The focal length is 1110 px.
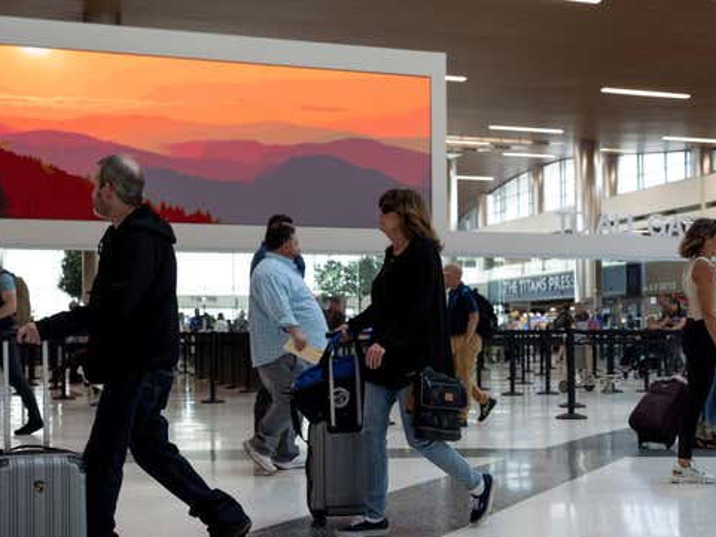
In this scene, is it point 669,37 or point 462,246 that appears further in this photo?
point 669,37

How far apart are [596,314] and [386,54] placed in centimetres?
934

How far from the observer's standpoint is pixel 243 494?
5945 millimetres

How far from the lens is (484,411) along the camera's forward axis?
10198 millimetres

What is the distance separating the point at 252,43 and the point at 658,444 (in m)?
8.50

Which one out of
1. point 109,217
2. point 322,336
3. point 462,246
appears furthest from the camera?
point 462,246

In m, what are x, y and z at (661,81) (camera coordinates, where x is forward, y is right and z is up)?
(25.26, 6.89, 4.26)

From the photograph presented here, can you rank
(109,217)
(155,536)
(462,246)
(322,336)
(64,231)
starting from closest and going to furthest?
(109,217) → (155,536) → (322,336) → (64,231) → (462,246)

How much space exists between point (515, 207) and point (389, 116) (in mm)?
35064

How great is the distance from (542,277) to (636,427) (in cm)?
1277

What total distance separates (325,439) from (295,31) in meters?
16.5

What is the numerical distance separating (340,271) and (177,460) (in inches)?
443

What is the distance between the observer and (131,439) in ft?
13.9

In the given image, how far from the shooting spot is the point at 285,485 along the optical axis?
6.28 metres

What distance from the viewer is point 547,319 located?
21666 millimetres

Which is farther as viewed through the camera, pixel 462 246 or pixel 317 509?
pixel 462 246

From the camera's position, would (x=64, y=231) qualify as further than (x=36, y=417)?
Yes

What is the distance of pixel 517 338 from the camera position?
14.7 metres

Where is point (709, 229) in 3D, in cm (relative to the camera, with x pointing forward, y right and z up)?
(627, 198, 22)

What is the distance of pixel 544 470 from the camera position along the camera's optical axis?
691 centimetres

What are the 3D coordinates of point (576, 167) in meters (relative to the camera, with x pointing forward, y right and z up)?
(35.36, 6.96, 3.22)

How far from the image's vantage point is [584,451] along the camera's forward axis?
26.1ft

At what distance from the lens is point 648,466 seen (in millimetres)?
7102
